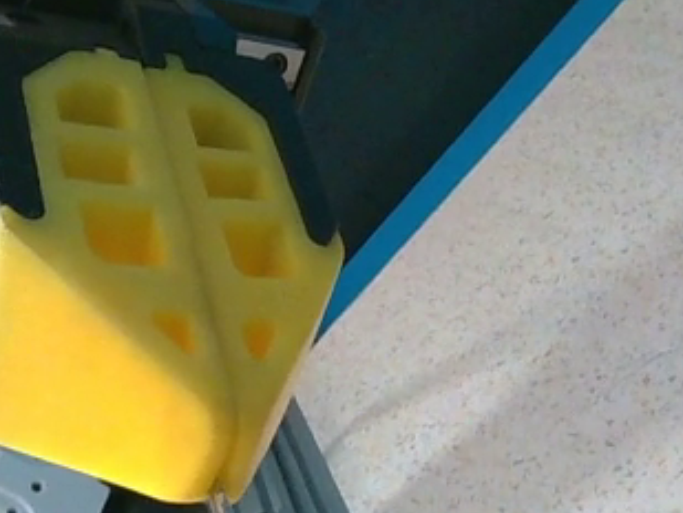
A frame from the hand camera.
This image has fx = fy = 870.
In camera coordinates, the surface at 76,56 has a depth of 12.2 centimetres.
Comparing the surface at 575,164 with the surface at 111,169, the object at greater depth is the surface at 575,164.
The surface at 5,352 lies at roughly 10.1 centimetres from the camera.
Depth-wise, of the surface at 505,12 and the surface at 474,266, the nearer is the surface at 474,266.
